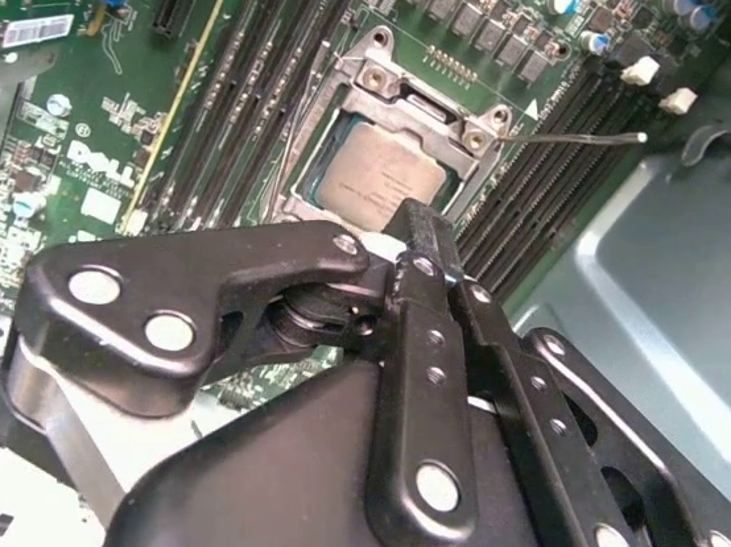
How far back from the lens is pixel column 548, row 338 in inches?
4.8 inches

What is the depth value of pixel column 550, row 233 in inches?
9.1 inches

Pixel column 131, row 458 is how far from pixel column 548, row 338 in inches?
3.6 inches

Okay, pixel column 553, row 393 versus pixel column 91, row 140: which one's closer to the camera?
Pixel column 553, row 393

